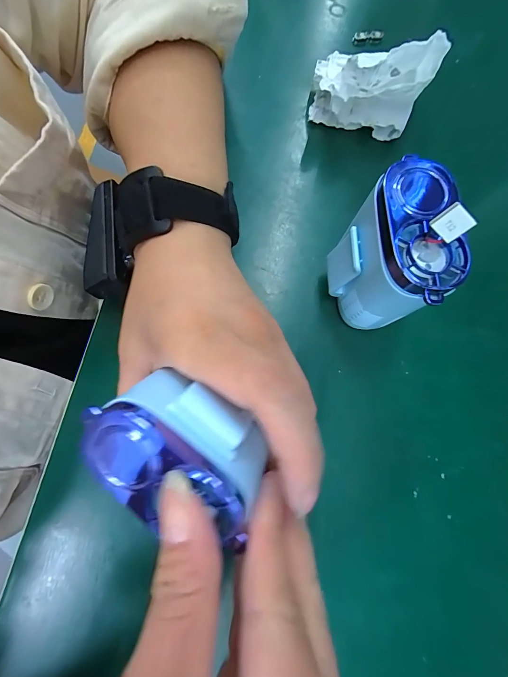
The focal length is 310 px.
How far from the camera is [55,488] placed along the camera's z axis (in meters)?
0.199

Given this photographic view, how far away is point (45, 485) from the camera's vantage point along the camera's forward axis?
19.8cm

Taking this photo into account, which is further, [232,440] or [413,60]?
[413,60]

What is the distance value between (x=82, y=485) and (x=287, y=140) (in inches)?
11.45

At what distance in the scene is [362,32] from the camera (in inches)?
10.15

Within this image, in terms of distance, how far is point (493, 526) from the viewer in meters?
0.197

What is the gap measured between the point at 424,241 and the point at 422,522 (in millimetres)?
168

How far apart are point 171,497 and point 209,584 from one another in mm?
27

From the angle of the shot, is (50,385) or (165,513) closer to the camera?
(165,513)

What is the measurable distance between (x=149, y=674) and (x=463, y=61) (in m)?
0.423

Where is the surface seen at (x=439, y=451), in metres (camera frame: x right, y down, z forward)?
(0.120, 0.073, 0.204)

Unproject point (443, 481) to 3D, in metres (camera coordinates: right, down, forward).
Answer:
(0.120, 0.090, 0.200)

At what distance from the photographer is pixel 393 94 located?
0.207m

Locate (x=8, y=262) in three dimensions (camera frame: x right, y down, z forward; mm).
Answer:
(-125, -39, 157)

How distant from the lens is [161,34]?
166 mm

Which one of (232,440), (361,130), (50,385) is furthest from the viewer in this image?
(361,130)

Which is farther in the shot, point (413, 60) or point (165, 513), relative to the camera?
point (413, 60)

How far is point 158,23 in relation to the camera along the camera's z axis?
16.3 cm

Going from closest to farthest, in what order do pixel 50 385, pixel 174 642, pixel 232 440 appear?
pixel 174 642 → pixel 232 440 → pixel 50 385

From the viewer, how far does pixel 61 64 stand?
0.655 feet

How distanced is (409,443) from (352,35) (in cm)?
32.7

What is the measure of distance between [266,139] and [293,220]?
71mm

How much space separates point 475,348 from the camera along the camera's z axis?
0.218 metres
